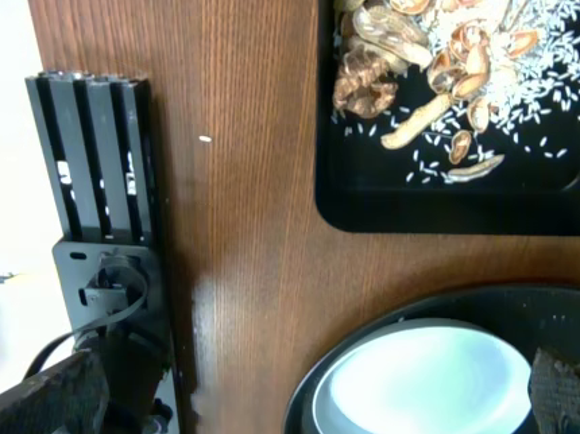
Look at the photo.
> how much further forward from the jaw tips to the shallow black tray located at (561, 197)
I need it in cm.
Approx. 19.7 centimetres.
> which way to nudge the arm for the shallow black tray located at (561, 197), left or right
Pretty sure it's right.
